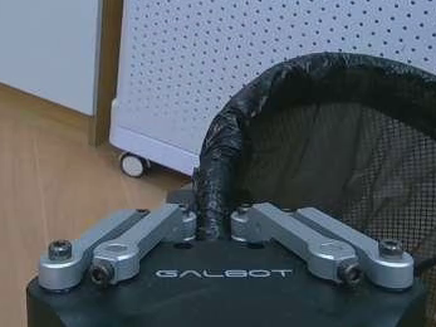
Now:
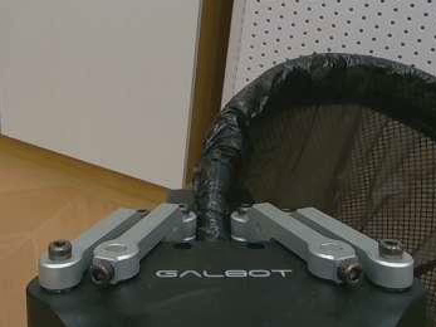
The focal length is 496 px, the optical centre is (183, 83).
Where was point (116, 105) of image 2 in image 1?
[34, 33]
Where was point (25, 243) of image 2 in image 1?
out of view
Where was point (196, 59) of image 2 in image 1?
out of view
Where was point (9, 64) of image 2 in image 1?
out of view
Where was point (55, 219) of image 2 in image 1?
out of view
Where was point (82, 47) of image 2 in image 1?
out of view
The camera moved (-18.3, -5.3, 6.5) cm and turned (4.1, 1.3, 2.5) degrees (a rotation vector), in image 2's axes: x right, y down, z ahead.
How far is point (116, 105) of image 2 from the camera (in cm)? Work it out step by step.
Match in image 1: (34, 33)
Lens distortion: small
With the camera's turn undone = (34, 33) rotated by (-4.1, -1.3, -2.5) degrees = (21, 75)
Shift in x = 21 − 116 = -95 px
Pixels from centre = 21 − 183 = -162 px
Depth = (focal length × move right − pixels from centre × move ahead) / shift = (496 × (-18.3) − (-162) × 6.5) / (-95) = (-9076.8 − (-1053)) / (-95) = -8023.8 / (-95) = 84.5 cm
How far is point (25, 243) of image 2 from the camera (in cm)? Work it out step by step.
Match in image 1: out of view, so can't triangulate
Depth by eye ≈ 80.1 cm
